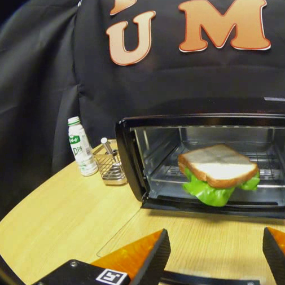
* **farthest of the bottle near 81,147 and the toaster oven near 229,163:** The bottle.
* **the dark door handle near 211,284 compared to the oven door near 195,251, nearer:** The dark door handle.
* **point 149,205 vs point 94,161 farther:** Point 94,161.
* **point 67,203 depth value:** 0.415m.
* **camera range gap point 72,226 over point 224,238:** 0.122m.
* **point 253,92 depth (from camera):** 0.543m.
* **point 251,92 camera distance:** 0.547m.
